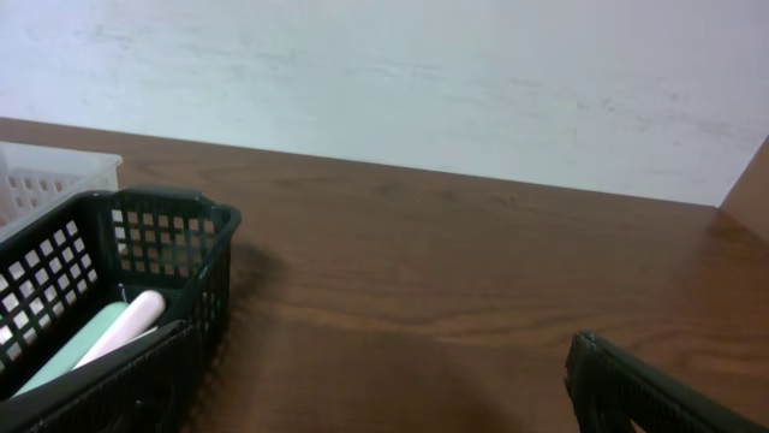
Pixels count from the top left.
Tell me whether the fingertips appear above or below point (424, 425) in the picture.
The fingertips appear above point (424, 425) in the picture.
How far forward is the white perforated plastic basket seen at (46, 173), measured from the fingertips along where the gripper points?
About 249 mm, forward only.
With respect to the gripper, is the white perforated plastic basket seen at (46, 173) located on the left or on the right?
That's left.
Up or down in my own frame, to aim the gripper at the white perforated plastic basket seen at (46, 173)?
The gripper should go down.
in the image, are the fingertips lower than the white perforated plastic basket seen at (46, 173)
Yes.
